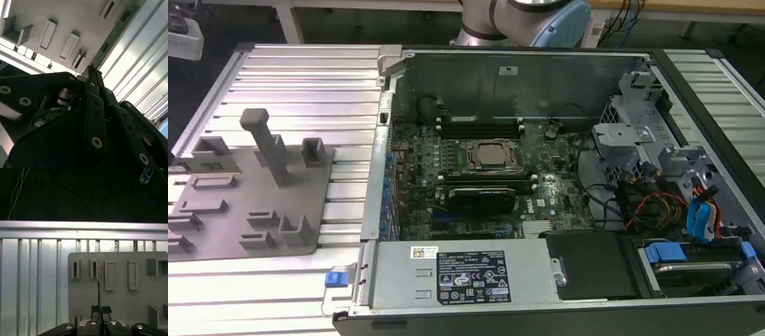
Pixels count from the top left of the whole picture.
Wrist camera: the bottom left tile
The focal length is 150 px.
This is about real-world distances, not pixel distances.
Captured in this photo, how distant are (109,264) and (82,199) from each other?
968 mm

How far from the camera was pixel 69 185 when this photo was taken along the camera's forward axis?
1.162 metres

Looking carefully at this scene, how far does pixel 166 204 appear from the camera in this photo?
1144 millimetres

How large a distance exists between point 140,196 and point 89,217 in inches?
17.00

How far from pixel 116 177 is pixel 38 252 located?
1.083 meters

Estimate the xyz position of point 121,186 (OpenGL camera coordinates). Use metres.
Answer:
(0.293, 0.507, -1.153)

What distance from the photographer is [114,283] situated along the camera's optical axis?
296mm

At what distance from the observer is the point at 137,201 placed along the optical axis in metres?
1.146

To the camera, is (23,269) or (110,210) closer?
(23,269)

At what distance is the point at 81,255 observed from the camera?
0.301 m

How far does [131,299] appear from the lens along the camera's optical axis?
29.4 centimetres

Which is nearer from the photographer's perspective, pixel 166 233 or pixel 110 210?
pixel 166 233

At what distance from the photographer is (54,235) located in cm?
31.2

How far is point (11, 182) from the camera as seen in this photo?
118.1 centimetres

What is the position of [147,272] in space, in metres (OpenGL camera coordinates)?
(0.129, -0.042, -0.296)

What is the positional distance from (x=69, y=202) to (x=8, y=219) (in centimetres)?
48.5
